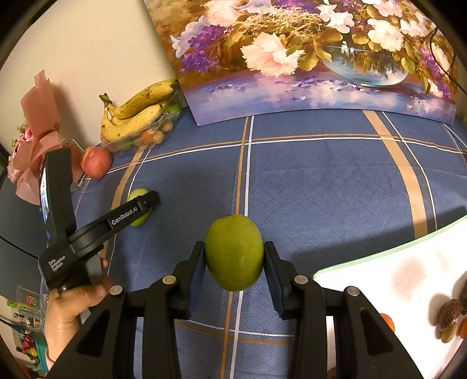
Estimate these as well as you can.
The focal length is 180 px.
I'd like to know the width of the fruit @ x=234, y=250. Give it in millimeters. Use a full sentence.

The true width of the fruit @ x=234, y=250 is 35 mm.

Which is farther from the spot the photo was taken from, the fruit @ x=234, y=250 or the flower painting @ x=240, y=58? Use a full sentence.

Of the pair the fruit @ x=234, y=250 and the flower painting @ x=240, y=58, the one farther out is the flower painting.

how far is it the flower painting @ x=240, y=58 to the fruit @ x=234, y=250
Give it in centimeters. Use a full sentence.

From the flower painting @ x=240, y=58 to the fruit @ x=234, y=250 it is 24.8 cm.

